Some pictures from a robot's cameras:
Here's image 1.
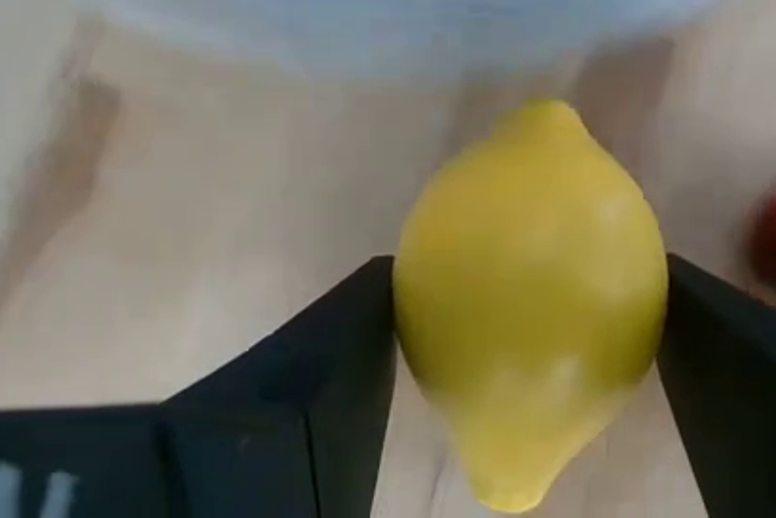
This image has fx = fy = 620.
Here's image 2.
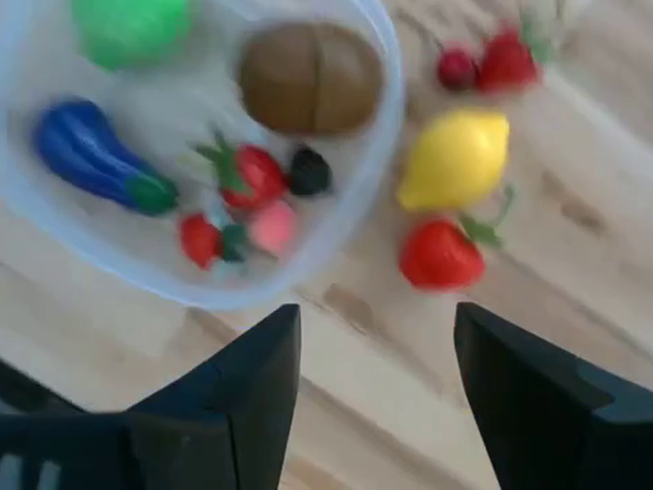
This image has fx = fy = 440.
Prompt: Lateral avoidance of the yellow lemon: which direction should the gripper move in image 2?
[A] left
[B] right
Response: [A] left

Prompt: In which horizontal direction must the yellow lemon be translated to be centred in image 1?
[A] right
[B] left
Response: [B] left

